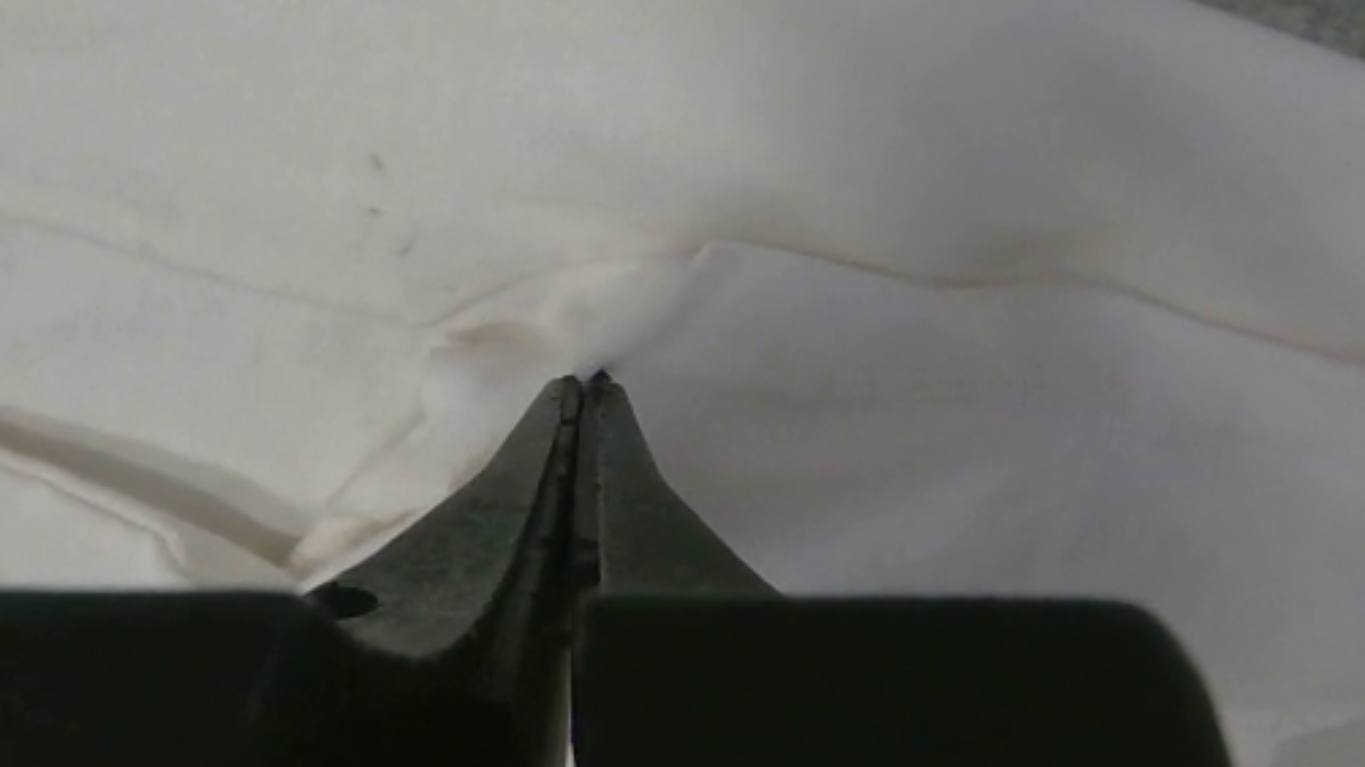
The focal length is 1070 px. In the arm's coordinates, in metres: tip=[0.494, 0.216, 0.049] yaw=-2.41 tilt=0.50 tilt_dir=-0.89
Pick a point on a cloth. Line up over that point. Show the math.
Cloth: pixel (270, 66)
Going straight down, the gripper lands at: (586, 338)
Gap right in the image ≈ -0.045 m
Gap up in the image ≈ 0.042 m
Image right, in the arm's axes = (cos(yaw), sin(yaw)) = (cos(-2.41), sin(-2.41)) = (-0.744, -0.668)
Image up, in the arm's axes = (-sin(yaw), cos(yaw)) = (0.668, -0.744)
Move = gap right × image right + gap up × image up = -0.045 × (-0.744, -0.668) + 0.042 × (0.668, -0.744) = (0.062, -0.001) m
Goal = tip + move = (0.494, 0.216) + (0.062, -0.001) = (0.556, 0.215) m
Length of the move = √(0.062² + (-0.001)²) = 0.062 m
Lined up to begin with (within 0.02 m)? 0.062 ≥ 0.02, so no
